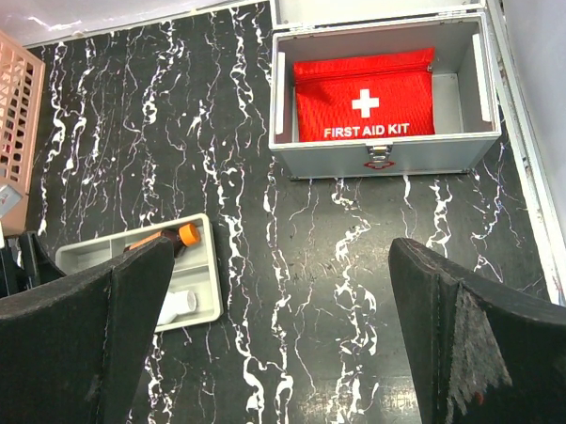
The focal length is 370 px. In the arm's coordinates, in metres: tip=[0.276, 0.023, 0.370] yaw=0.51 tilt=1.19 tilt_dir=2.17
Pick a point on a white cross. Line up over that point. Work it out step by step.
White cross: at (366, 103)
Where the gripper would land: (343, 292)
Gap right in the image ≈ 0.043 m
Gap up in the image ≈ 0.242 m
Image right, in the arm's axes = (cos(yaw), sin(yaw)) = (cos(0.51), sin(0.51)) = (0.873, 0.488)
Image up, in the arm's axes = (-sin(yaw), cos(yaw)) = (-0.488, 0.873)
Move = gap right × image right + gap up × image up = 0.043 × (0.873, 0.488) + 0.242 × (-0.488, 0.873) = (-0.081, 0.232) m
Goal = tip + move = (0.276, 0.023) + (-0.081, 0.232) = (0.195, 0.255) m
Distance to move = √((-0.081)² + 0.232²) = 0.246 m
Lined up to begin with (within 0.02 m)? 0.246 ≥ 0.02, so no
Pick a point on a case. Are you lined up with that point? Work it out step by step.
Case: at (334, 15)
Where the gripper would land: (343, 292)
Gap right in the image ≈ 0.008 m, ignoring height (the point only appears left of the landing spot because of the viewpoint)
Gap up in the image ≈ 0.345 m
Image right, in the arm's axes = (cos(yaw), sin(yaw)) = (cos(0.51), sin(0.51)) = (0.873, 0.488)
Image up, in the arm's axes = (-sin(yaw), cos(yaw)) = (-0.488, 0.873)
Move = gap right × image right + gap up × image up = 0.008 × (0.873, 0.488) + 0.345 × (-0.488, 0.873) = (-0.161, 0.305) m
Goal = tip + move = (0.276, 0.023) + (-0.161, 0.305) = (0.115, 0.328) m
Distance to move = √((-0.161)² + 0.305²) = 0.345 m
Lined up (within 0.02 m)? 0.345 ≥ 0.02, so no
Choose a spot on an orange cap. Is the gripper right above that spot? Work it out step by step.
Orange cap: at (188, 231)
Where the gripper would land: (343, 292)
Gap right in the image ≈ -0.204 m
Gap up in the image ≈ 0.081 m
Image right, in the arm's axes = (cos(yaw), sin(yaw)) = (cos(0.51), sin(0.51)) = (0.873, 0.488)
Image up, in the arm's axes = (-sin(yaw), cos(yaw)) = (-0.488, 0.873)
Move = gap right × image right + gap up × image up = -0.204 × (0.873, 0.488) + 0.081 × (-0.488, 0.873) = (-0.218, -0.029) m
Goal = tip + move = (0.276, 0.023) + (-0.218, -0.029) = (0.058, -0.006) m
Distance to move = √((-0.218)² + (-0.029)²) = 0.220 m
Lined up (within 0.02 m)? 0.220 ≥ 0.02, so no
